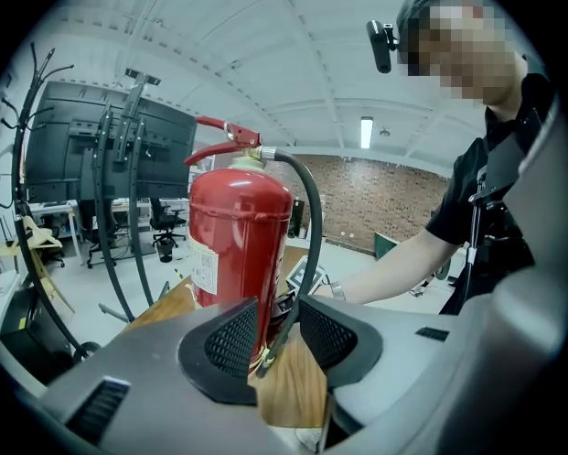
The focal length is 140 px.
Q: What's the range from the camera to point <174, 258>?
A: 1.68 m
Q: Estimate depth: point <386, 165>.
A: 2.97 m
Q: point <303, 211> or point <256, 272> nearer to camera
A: point <256, 272>
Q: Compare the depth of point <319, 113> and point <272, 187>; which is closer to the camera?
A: point <272, 187>
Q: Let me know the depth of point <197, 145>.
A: 3.17 m
